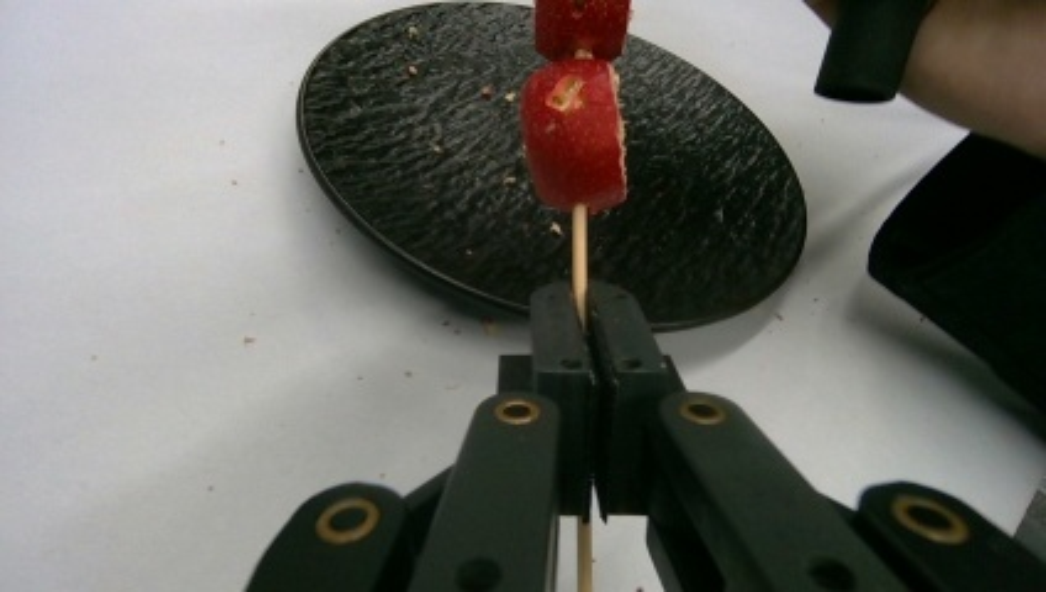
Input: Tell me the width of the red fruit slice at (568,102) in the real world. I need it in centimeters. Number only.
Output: 1.8
